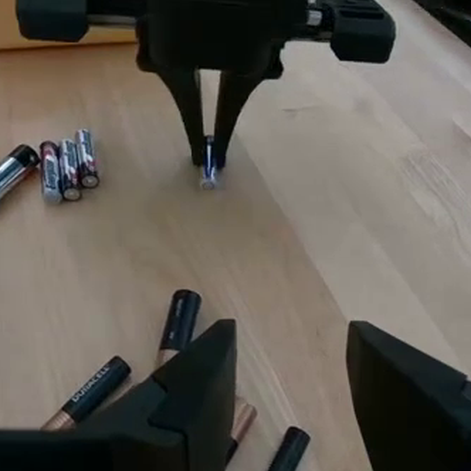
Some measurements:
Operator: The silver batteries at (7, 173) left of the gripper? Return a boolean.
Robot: true
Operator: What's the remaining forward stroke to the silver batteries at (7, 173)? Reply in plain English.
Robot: The axial distance from the jaws to the silver batteries at (7, 173) is 15.2 cm.
